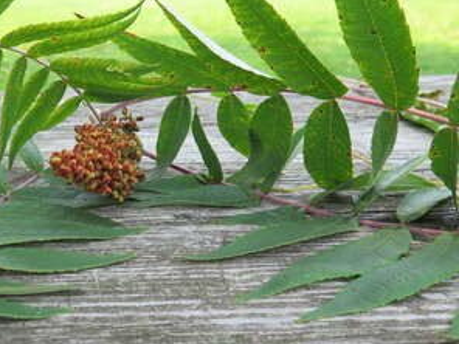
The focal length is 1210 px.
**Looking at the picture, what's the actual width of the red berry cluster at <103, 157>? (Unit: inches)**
1.7 in

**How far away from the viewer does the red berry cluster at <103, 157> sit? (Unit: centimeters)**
60.0 cm

